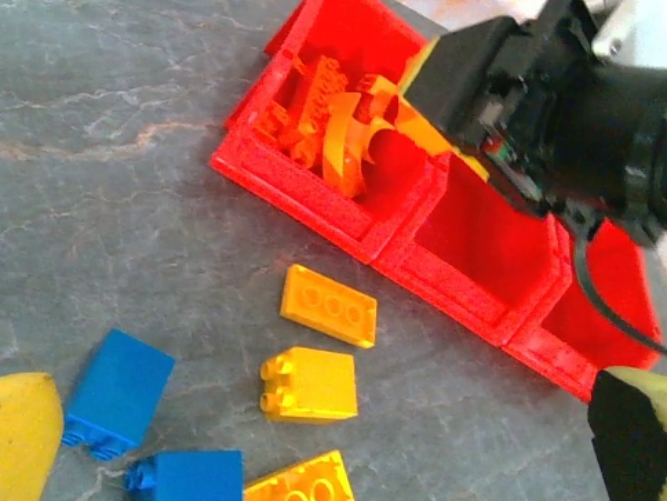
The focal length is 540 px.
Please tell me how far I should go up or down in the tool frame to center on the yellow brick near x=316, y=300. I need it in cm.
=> Move 13 cm down.
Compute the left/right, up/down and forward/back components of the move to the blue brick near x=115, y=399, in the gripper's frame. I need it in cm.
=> The hand-frame displacement from the fingertips to the blue brick near x=115, y=399 is 8 cm to the left, 10 cm down and 9 cm forward.
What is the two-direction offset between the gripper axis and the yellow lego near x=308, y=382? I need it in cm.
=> The gripper should go 1 cm to the left and 13 cm down.
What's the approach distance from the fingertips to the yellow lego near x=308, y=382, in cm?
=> The yellow lego near x=308, y=382: 14 cm.
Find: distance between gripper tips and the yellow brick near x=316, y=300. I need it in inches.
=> It measures 9 in.
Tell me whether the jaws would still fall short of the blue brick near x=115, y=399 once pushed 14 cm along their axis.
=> No.
